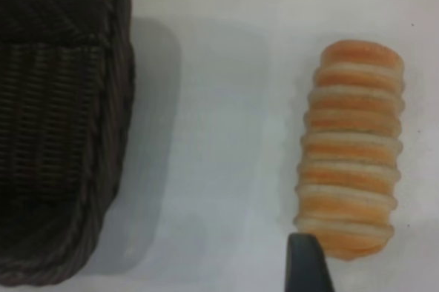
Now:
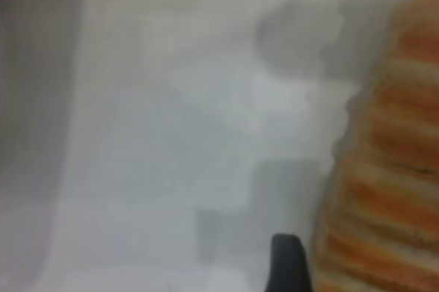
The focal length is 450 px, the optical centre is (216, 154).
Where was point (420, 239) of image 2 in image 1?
[341, 157]
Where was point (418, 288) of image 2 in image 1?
[344, 179]
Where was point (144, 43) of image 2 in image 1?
[207, 109]
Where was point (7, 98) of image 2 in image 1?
[140, 142]
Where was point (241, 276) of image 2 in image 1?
[266, 221]
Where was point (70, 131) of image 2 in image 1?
[171, 154]
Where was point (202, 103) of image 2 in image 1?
[237, 133]
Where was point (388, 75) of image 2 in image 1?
[316, 97]
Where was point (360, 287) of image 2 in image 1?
[319, 186]
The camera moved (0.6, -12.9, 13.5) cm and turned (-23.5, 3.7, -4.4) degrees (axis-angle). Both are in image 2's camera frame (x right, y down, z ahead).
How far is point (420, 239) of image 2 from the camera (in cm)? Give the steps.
Match in image 1: (341, 157)
Lens distortion: small
With the camera's turn undone = (341, 157) rotated by (23.5, -3.7, 4.4) degrees = (326, -27)
Shift in y = -27 − 239 = -266 px
Pixels from centre = -27 − 154 = -181 px
Depth = (focal length × move down − pixels from centre × move ahead) ÷ shift = (450 × (-12.9) − (-181) × 13.5) ÷ (-266) = (-5805 − (-2443.5)) ÷ (-266) = -3361.5 ÷ (-266) = 12.6 cm
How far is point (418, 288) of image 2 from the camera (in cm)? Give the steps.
Match in image 1: (344, 179)
Lens distortion: small
With the camera's turn undone = (344, 179) rotated by (23.5, -3.7, 4.4) degrees = (324, -2)
Shift in y = -2 − 288 = -290 px
Pixels from centre = -2 − 154 = -156 px
Depth = (focal length × move down − pixels from centre × move ahead) ÷ shift = (450 × (-12.9) − (-156) × 13.5) ÷ (-290) = (-5805 − (-2106)) ÷ (-290) = -3699 ÷ (-290) = 12.8 cm
